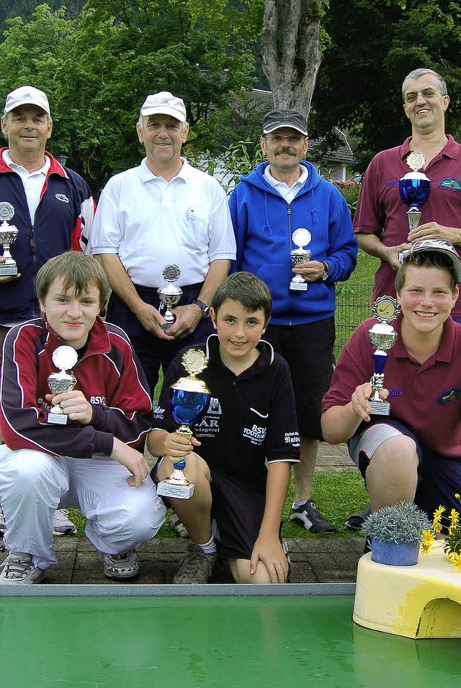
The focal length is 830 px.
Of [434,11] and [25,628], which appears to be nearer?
[25,628]

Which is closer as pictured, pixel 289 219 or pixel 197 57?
pixel 289 219

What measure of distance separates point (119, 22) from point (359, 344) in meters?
32.7

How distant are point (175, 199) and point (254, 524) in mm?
1711

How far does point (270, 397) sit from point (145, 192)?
134cm

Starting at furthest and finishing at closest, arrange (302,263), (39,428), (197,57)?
(197,57), (302,263), (39,428)

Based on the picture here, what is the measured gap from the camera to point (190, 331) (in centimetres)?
416

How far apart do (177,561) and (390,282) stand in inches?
72.1

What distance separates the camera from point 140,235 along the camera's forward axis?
4219 mm

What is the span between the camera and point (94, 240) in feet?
14.0

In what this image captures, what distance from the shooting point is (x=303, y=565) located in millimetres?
3895

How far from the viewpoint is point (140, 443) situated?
361 centimetres

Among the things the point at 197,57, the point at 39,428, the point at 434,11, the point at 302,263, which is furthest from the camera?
the point at 197,57

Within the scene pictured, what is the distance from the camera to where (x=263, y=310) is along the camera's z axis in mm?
3602

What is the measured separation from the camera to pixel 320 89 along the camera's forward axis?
26844mm

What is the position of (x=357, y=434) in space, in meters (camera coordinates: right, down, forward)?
(0.54, 0.38, 3.53)

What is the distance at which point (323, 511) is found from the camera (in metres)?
4.77

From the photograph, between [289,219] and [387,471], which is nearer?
[387,471]

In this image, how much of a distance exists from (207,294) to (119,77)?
2561 cm

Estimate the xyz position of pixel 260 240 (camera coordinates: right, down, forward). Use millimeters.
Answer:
(159, -553, 4438)

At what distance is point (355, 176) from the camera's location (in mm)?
30406

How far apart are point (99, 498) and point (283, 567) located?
0.81 meters

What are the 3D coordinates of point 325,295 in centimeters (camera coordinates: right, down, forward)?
(51, -26, 444)
